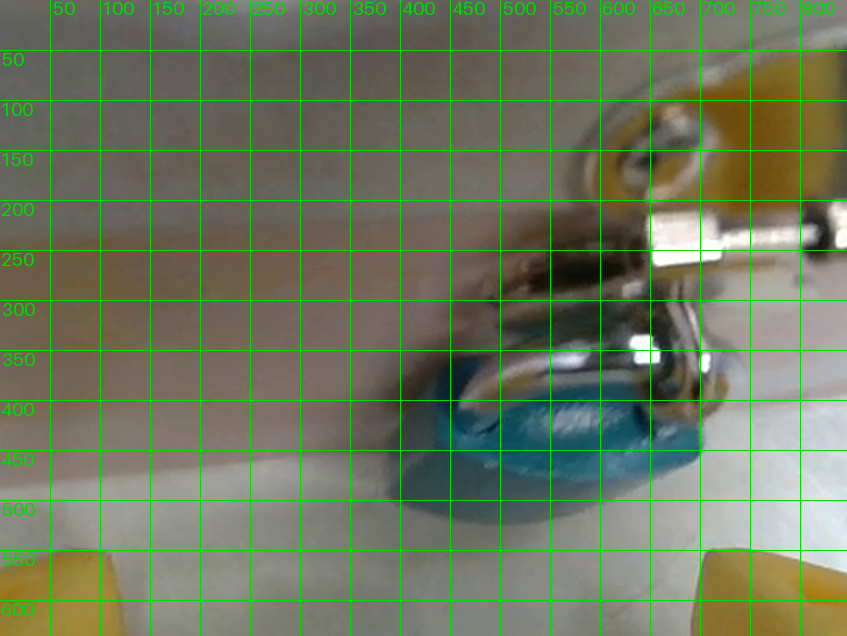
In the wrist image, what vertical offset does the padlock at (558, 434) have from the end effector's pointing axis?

Go 2.5 cm up.

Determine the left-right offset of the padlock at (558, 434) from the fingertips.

Just about 1.3 cm to the right.

